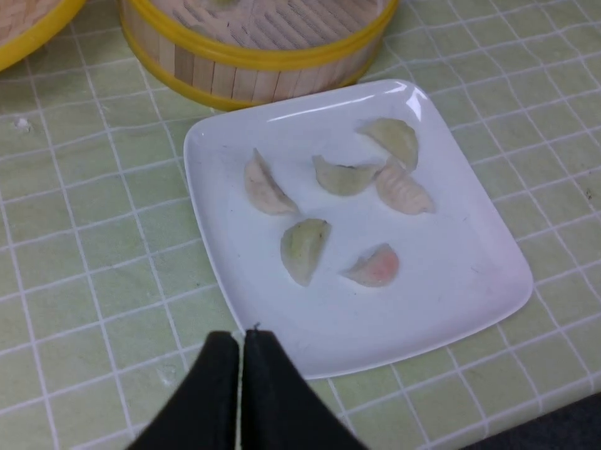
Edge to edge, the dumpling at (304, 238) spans 3.2 cm.
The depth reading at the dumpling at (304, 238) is 42.4 cm.
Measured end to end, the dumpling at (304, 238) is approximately 4.8 cm.
